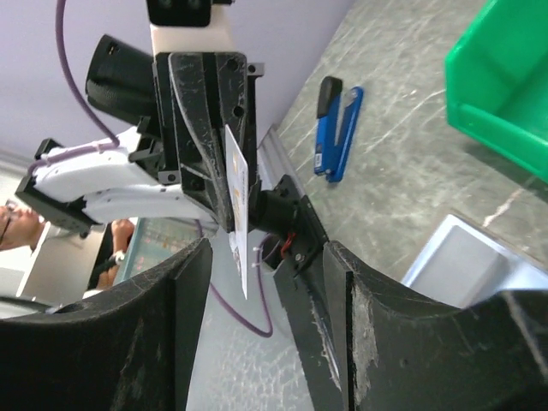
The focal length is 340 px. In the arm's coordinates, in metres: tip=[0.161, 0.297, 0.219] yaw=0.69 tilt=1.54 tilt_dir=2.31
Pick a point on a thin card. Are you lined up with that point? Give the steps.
Thin card: at (236, 166)
Going straight down, the gripper lands at: (518, 320)
Gap right in the picture ≈ -0.009 m
Gap up in the picture ≈ 0.044 m
Picture right, in the arm's axes = (cos(yaw), sin(yaw)) = (cos(0.69), sin(0.69)) = (0.771, 0.637)
Picture up, in the arm's axes = (-sin(yaw), cos(yaw)) = (-0.637, 0.771)
Move = gap right × picture right + gap up × picture up = -0.009 × (0.771, 0.637) + 0.044 × (-0.637, 0.771) = (-0.035, 0.028) m
New position = tip + move = (0.161, 0.297) + (-0.035, 0.028) = (0.126, 0.325) m
Length of the move = √((-0.035)² + 0.028²) = 0.045 m
Lined up (within 0.02 m)? 0.045 ≥ 0.02, so no
